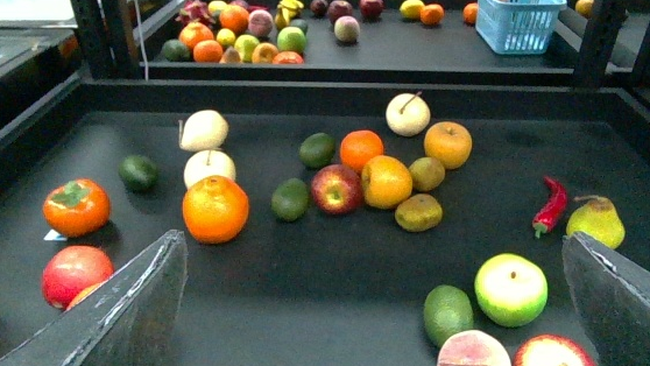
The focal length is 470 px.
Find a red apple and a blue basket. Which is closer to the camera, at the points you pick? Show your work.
Red apple: pixel (78, 267), depth ≈ 55.5 cm
Blue basket: pixel (515, 27), depth ≈ 141.2 cm
Compare the depths: 55.5 < 141.2
Answer: red apple
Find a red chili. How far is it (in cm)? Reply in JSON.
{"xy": [546, 219], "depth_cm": 70.2}
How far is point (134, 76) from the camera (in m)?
1.070
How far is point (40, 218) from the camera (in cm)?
73.4
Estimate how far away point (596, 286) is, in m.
0.090
